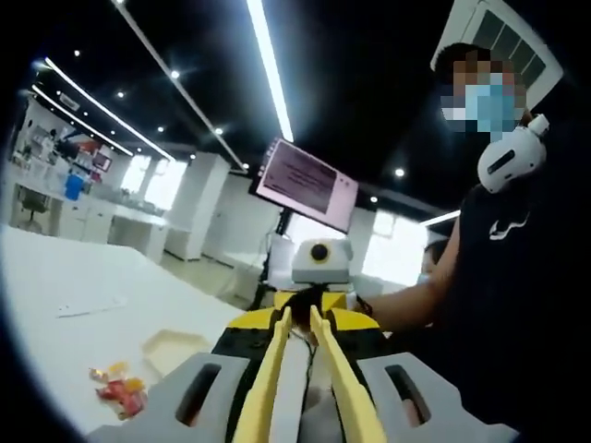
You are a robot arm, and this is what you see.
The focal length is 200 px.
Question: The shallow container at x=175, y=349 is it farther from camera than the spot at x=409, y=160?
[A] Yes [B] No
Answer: B

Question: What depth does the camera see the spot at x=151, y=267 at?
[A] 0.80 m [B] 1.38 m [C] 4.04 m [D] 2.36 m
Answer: A

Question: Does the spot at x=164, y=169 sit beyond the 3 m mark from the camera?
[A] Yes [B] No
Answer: A

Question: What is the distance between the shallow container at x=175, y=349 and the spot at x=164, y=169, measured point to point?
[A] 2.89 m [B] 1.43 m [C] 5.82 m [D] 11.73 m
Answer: C

